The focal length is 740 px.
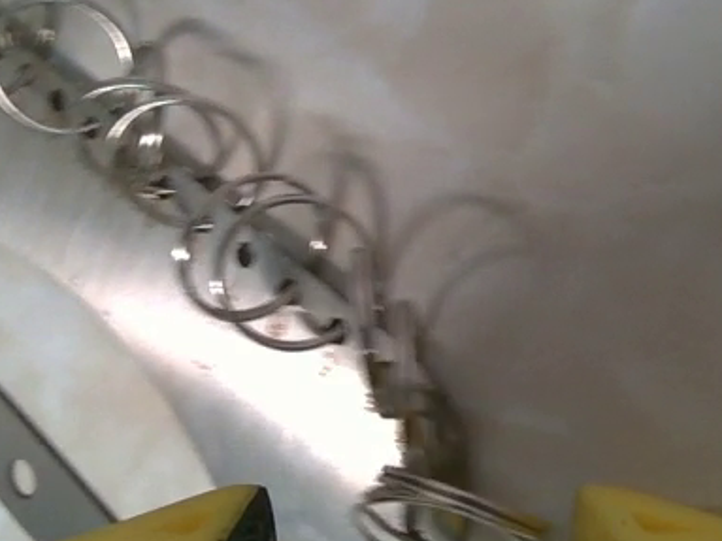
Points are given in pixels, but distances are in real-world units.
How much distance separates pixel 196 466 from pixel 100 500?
0.085 ft

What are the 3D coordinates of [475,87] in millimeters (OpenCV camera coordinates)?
(16, -25, 99)

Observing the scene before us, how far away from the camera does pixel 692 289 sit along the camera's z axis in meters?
0.087

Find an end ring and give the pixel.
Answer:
(402,521)

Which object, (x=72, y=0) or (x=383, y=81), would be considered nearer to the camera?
(x=383, y=81)

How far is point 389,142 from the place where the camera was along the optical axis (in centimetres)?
10.7

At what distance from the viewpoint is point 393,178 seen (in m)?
0.107

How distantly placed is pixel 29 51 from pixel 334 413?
0.303 feet

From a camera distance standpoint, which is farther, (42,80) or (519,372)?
(42,80)

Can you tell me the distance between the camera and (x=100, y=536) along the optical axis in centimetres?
8.0

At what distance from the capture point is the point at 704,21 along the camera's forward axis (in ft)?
0.276

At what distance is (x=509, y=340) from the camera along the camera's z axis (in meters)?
0.100

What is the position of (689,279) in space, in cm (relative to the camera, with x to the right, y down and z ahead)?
(4.0, 0.1, 8.7)

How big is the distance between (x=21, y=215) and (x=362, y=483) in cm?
8.7

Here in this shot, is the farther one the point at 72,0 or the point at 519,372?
the point at 72,0

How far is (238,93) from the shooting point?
120mm

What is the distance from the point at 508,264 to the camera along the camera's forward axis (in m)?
0.099

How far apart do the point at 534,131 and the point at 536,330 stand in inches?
1.04
